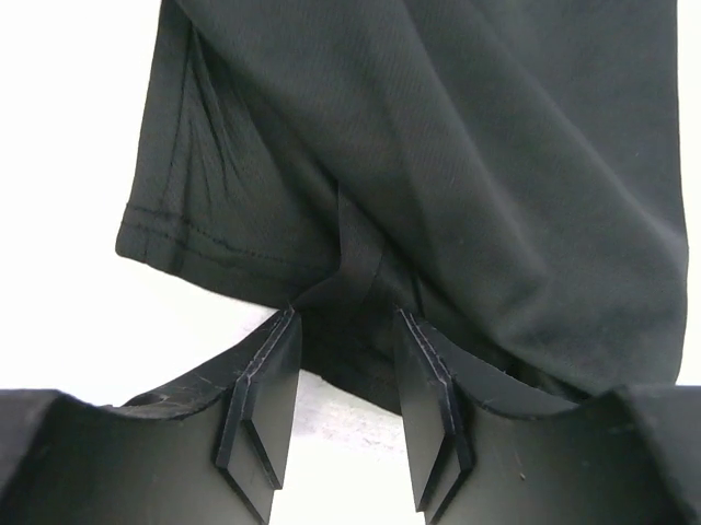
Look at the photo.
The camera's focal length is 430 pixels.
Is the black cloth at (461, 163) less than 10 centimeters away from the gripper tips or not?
yes
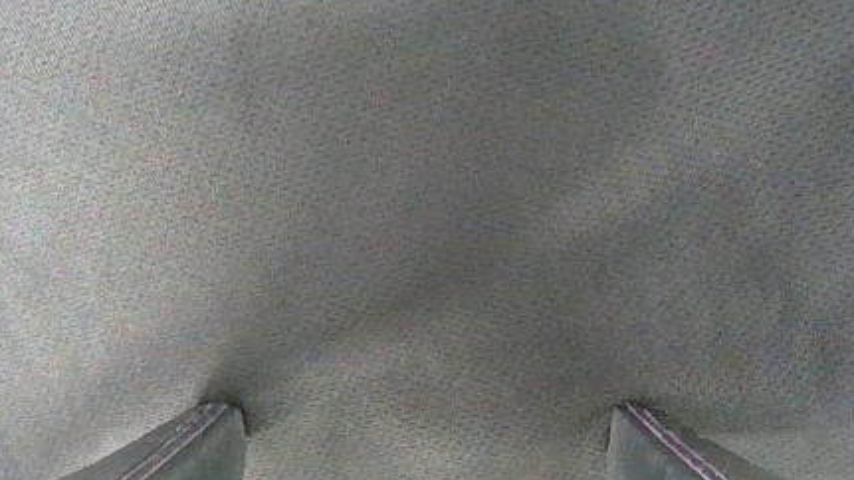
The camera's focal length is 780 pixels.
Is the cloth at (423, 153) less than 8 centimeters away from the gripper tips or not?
yes
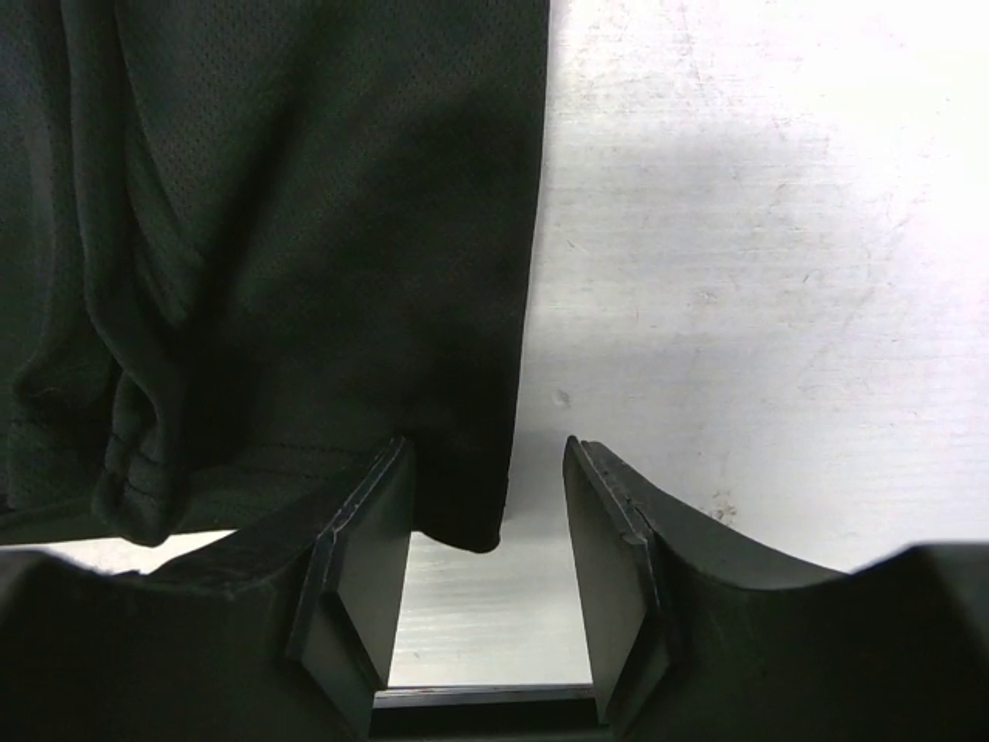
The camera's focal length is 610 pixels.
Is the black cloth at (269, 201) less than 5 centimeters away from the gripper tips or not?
no
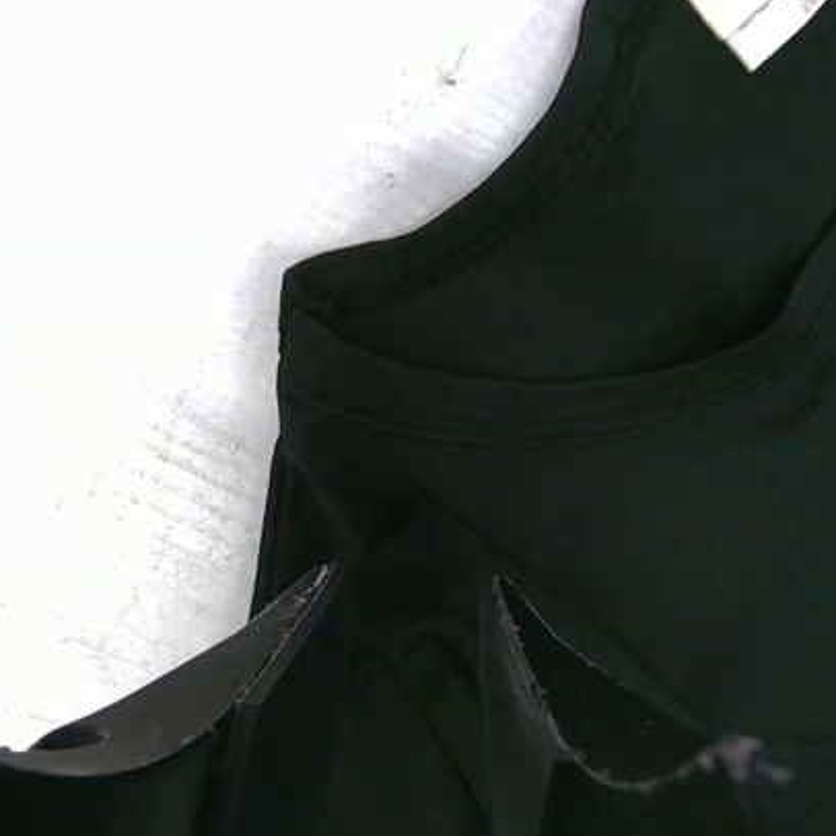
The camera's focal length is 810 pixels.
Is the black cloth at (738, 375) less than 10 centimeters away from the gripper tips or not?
yes
